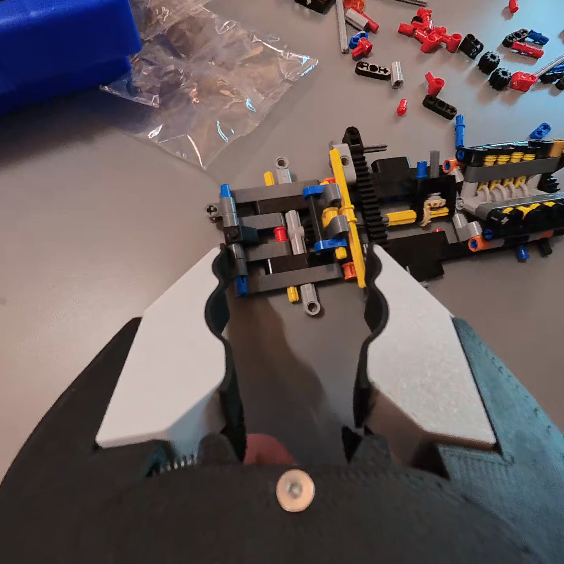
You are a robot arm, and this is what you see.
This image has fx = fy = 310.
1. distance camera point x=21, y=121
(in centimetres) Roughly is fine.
17 centimetres
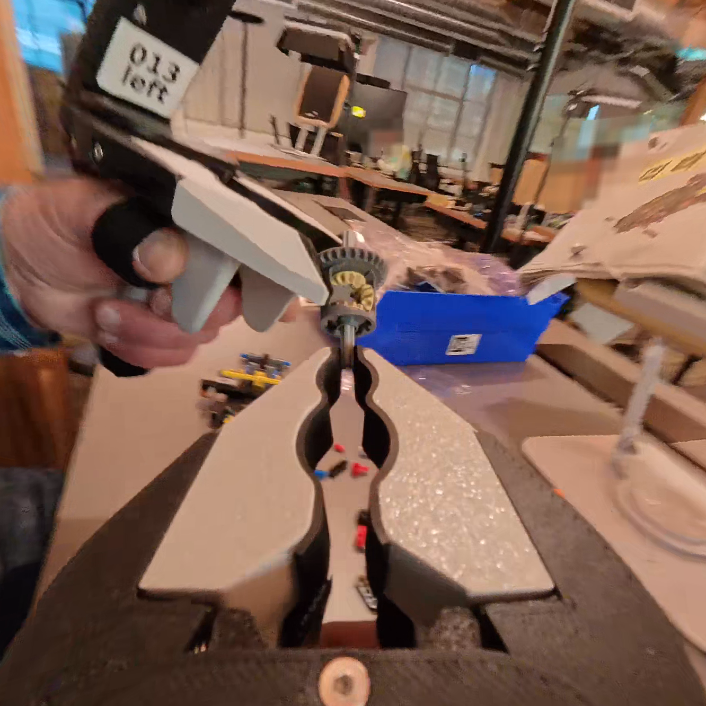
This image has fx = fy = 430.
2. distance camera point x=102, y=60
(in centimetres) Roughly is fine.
20 centimetres
